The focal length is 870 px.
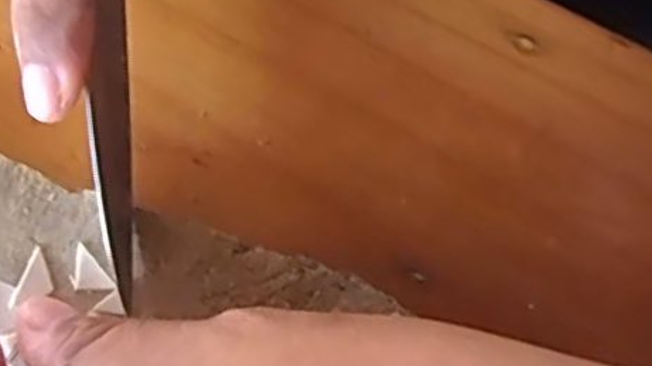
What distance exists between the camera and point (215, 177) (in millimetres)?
201

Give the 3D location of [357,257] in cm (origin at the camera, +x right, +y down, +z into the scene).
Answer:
(0.6, 1.7, 20.2)

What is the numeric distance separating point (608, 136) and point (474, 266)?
46 mm

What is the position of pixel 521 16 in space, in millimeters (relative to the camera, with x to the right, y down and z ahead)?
(45, -40, 221)

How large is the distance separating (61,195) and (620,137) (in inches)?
5.14

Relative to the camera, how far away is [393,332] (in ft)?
0.40

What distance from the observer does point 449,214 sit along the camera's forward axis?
20.9 centimetres

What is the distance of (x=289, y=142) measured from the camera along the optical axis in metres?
0.21

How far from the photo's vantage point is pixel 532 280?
20.9 cm

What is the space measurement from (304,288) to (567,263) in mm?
63

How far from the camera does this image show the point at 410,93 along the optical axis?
8.40 inches

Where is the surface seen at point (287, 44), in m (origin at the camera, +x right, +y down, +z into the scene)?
(-0.009, -0.033, 0.211)

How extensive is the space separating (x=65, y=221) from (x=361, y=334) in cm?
8.5

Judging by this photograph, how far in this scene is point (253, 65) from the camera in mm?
208

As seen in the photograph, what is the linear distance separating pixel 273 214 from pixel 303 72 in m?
0.04

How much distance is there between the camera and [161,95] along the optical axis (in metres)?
0.20

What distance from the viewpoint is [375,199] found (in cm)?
20.5

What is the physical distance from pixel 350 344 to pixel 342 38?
0.358 feet
